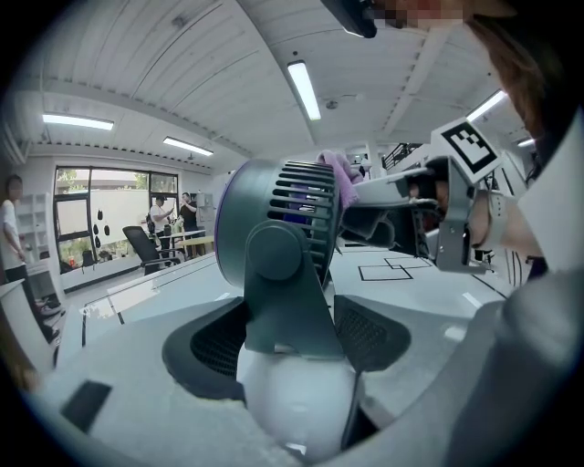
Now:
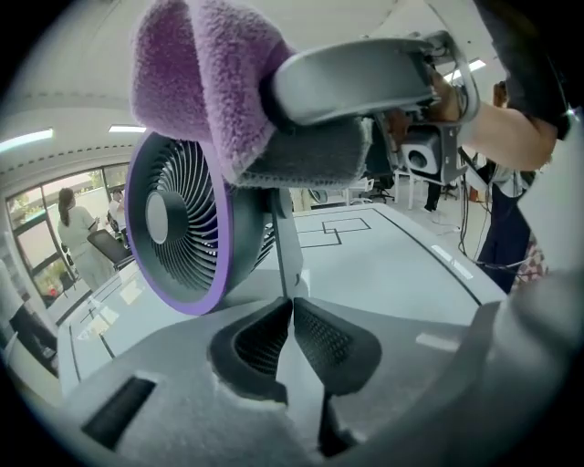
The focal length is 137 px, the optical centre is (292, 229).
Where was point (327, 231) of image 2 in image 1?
[393, 267]
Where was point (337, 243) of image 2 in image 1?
[408, 277]
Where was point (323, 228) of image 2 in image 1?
[388, 264]
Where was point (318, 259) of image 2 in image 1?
[397, 291]
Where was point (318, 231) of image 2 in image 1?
[385, 266]
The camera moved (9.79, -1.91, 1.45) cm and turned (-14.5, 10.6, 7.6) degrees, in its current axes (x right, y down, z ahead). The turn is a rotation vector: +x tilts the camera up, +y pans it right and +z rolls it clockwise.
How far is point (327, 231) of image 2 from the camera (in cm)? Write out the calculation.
In image 1: (393, 267)
Lens distortion: too large to triangulate
Depth ~ 28.1 cm
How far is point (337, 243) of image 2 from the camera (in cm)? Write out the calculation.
In image 1: (408, 277)
Lens distortion: too large to triangulate
Depth ~ 23.4 cm
